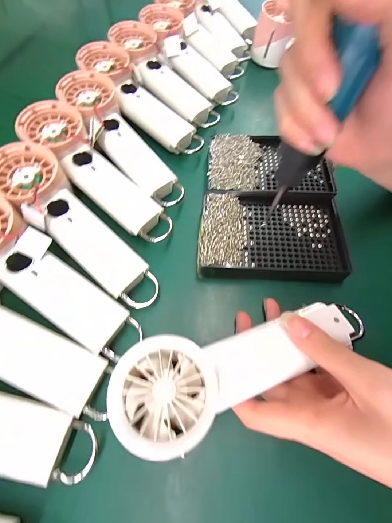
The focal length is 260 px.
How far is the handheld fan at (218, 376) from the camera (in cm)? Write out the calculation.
Edges: (127, 451), (344, 307)
True size ≈ 17.5 cm
Apparent size = √((344 - 127)² + (451 - 307)²) = 260 px
Depth = focal length × true size / apparent size = 260 × 17.5 / 260 = 17.5 cm
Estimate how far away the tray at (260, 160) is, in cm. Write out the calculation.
Edges: (207, 163), (332, 170)
True size ≈ 13.9 cm
Apparent size = √((332 - 207)² + (170 - 163)²) = 125 px
Depth = focal length × true size / apparent size = 260 × 13.9 / 125 = 28.9 cm
